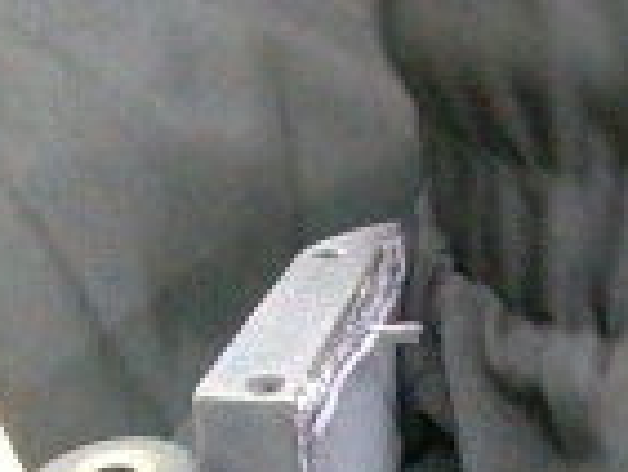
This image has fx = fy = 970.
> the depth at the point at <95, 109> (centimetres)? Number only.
18.2
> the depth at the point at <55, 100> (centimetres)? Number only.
18.3
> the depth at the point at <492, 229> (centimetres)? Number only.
9.2
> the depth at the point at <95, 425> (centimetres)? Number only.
14.7
